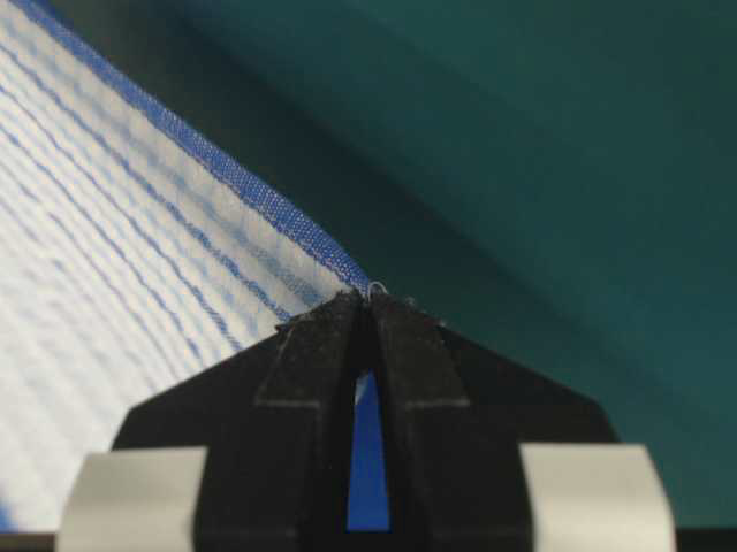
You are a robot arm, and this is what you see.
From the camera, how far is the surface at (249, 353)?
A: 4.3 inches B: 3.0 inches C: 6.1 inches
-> A
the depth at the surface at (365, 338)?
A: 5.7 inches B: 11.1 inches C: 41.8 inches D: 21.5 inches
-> A
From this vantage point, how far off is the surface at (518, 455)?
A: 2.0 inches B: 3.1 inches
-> B
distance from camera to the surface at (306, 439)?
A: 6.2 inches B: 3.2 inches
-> B
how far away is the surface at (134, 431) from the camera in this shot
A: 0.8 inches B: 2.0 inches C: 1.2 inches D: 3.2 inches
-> D
